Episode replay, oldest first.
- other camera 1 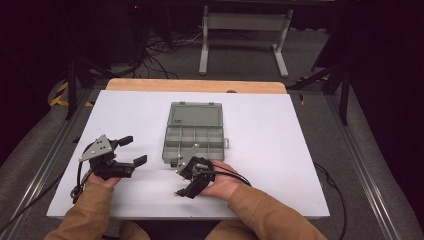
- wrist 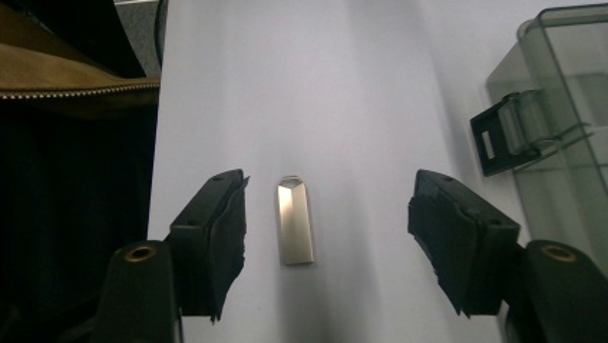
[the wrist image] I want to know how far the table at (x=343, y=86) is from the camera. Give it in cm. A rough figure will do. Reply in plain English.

Looking through the camera, the table at (x=343, y=86) is about 16 cm away.

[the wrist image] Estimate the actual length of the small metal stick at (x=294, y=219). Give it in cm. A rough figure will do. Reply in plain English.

The real-world length of the small metal stick at (x=294, y=219) comes to approximately 4 cm.

